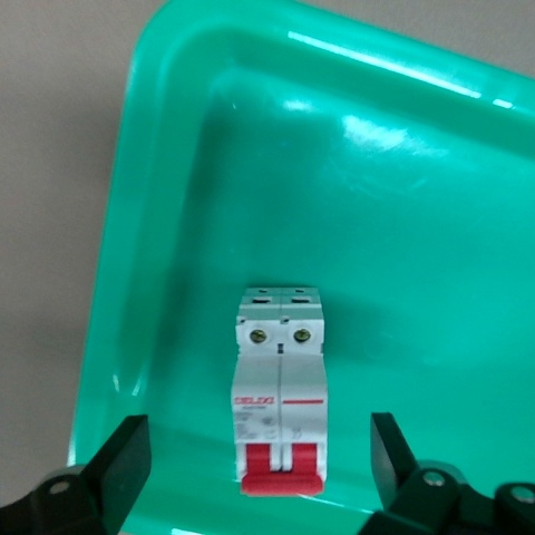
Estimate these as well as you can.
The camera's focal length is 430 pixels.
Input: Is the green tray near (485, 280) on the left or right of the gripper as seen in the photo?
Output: right
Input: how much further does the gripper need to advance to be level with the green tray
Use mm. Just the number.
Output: 52
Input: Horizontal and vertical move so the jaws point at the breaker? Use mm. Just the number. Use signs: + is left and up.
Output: (-8, 15)
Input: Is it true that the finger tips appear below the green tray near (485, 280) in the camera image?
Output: yes
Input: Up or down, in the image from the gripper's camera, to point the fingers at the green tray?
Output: up
